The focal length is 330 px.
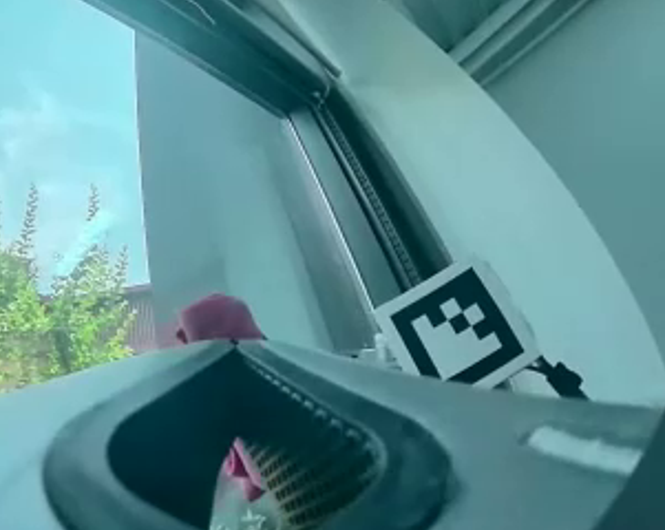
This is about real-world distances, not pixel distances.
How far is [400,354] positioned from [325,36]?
85.7cm

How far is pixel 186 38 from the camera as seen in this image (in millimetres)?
427

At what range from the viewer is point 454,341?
181mm

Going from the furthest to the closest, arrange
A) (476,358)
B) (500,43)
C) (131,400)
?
(500,43), (476,358), (131,400)

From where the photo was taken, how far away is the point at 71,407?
0.195ft

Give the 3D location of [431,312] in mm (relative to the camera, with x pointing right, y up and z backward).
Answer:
(52, -26, -187)

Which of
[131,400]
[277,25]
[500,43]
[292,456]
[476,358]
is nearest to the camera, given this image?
[131,400]

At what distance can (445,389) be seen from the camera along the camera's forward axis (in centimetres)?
8.5

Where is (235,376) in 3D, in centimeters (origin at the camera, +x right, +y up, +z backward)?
(-2.9, -3.7, -10.5)

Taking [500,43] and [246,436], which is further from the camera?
[500,43]

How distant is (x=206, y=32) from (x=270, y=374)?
543mm

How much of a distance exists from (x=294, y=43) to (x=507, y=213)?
1.661 ft

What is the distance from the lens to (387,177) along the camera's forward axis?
636mm

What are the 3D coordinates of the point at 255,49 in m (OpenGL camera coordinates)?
(-0.120, 0.381, -0.500)

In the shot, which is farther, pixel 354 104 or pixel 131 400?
pixel 354 104

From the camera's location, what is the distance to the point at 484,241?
0.578 metres

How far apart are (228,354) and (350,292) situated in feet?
1.724

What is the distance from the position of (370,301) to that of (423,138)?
32.5cm

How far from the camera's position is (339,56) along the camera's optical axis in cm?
73.3

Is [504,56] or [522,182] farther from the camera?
[504,56]

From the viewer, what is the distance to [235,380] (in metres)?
0.106

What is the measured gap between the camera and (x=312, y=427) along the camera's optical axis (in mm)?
84

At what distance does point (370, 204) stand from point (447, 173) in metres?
0.155
